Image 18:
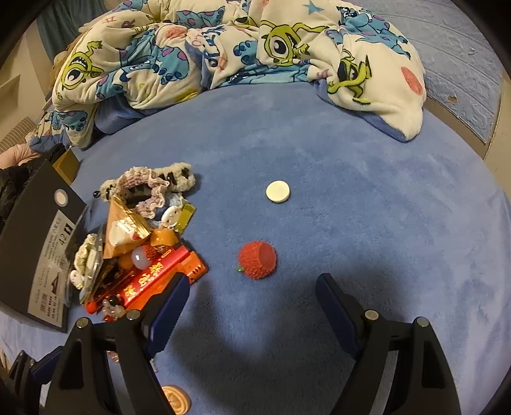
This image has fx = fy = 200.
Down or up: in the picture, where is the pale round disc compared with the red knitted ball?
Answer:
Up.
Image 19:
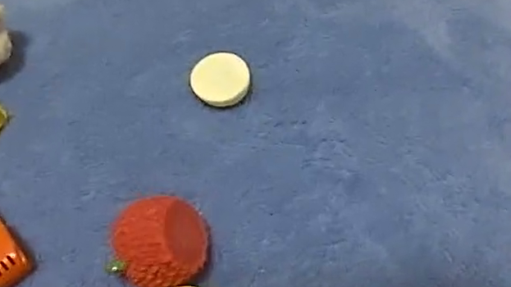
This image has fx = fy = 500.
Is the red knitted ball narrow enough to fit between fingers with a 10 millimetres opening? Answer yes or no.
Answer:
No.
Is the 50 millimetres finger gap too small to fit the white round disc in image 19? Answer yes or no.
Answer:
No.
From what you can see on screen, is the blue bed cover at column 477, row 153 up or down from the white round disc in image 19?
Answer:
Down.
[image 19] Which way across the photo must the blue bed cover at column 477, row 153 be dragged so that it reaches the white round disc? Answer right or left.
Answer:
Left.
